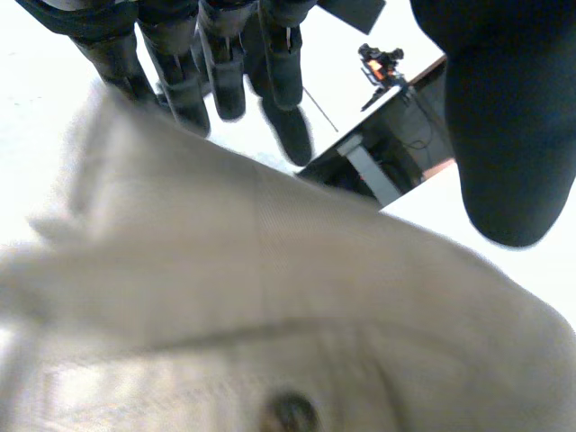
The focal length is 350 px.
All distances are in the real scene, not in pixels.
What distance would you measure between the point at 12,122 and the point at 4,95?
0.262ft

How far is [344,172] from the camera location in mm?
1799

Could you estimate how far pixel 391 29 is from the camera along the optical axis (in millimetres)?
2098

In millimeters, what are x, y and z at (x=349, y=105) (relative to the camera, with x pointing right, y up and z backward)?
(408, 762, -2370)

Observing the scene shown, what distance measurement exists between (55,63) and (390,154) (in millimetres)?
1432

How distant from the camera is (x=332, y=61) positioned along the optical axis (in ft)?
7.580

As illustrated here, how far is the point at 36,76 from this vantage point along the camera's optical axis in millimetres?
868

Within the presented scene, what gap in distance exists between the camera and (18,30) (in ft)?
2.965

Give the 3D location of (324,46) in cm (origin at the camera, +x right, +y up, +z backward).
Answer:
(23.2, 113.0, -229.8)

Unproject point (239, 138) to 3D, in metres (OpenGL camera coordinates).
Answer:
(-0.201, 0.332, -1.448)

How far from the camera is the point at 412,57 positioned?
81.46 inches

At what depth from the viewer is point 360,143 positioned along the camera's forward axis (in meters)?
1.480

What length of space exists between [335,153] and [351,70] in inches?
37.59

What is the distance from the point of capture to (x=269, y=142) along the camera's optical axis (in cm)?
162.6

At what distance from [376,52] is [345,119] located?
455mm

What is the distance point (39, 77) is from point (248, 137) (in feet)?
2.548

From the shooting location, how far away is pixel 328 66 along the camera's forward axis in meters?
2.329
